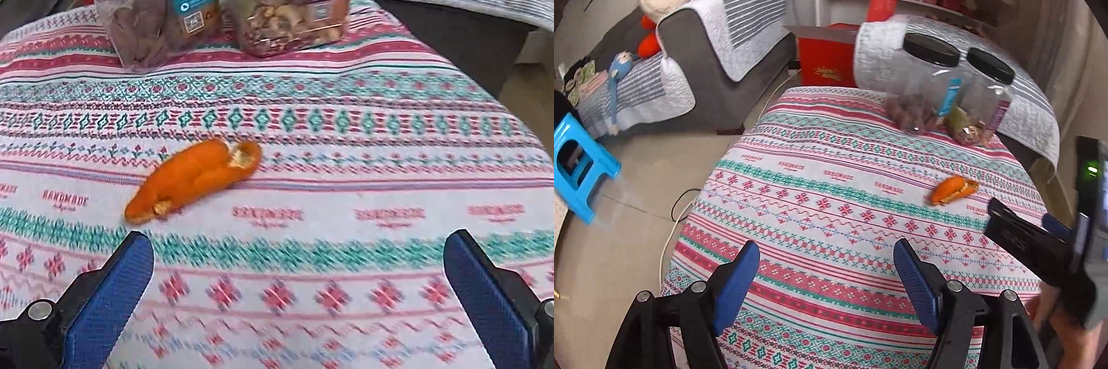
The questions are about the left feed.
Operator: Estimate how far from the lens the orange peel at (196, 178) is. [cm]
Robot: roughly 20.4 cm
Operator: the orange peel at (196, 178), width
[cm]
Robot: roughly 3.1 cm
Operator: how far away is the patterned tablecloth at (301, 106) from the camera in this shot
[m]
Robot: roughly 0.245 m
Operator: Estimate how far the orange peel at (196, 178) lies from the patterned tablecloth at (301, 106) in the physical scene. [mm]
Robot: roughly 87 mm
